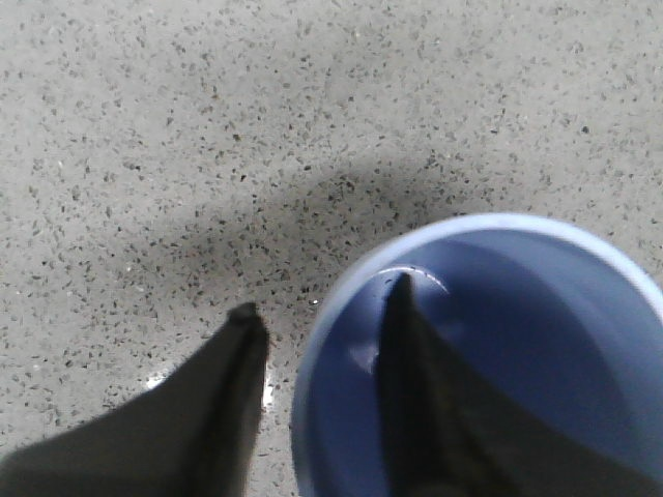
**Question:** Report the depth value at the spot at pixel (51,212). (in millimeters)
**Answer:** 197 millimeters

**Question:** Give me the depth of the spot at pixel (301,149). (in millimeters)
**Answer:** 202 millimeters

**Question:** how far away is the spot at pixel (617,371) from the spot at pixel (44,450)
(in millimeters)
**Answer:** 124 millimeters

**Question:** Need depth of the spot at pixel (80,259) from the camera. (in millimeters)
**Answer:** 196 millimeters

**Question:** How far off is the spot at pixel (480,143) from whoever took this picture in millimeters?
**Answer:** 205 millimeters

**Question:** does the spot at pixel (44,450) sit further than 160 millimeters away from the lens
**Answer:** no

